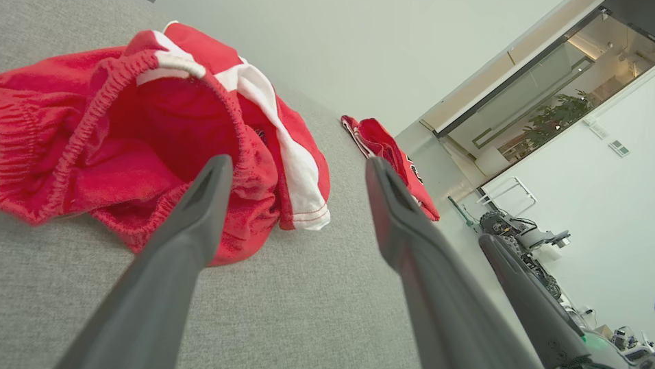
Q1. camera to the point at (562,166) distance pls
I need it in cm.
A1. About 347 cm

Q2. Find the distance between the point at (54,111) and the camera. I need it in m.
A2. About 0.13 m

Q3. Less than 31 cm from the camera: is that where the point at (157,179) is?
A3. Yes

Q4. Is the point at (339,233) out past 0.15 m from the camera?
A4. Yes

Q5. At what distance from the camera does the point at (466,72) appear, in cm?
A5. About 112 cm

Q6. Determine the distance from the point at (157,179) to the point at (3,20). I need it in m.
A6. About 0.15 m

